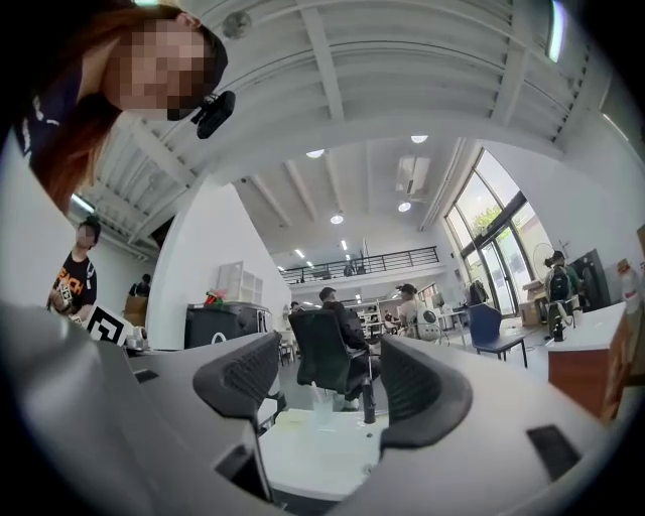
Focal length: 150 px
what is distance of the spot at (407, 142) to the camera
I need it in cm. 411.1
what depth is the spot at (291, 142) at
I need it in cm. 125.7
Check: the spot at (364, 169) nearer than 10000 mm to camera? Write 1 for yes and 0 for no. 1
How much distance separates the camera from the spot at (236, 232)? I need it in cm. 292.7
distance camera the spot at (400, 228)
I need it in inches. 294.6
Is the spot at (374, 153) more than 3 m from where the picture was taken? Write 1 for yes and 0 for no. 1
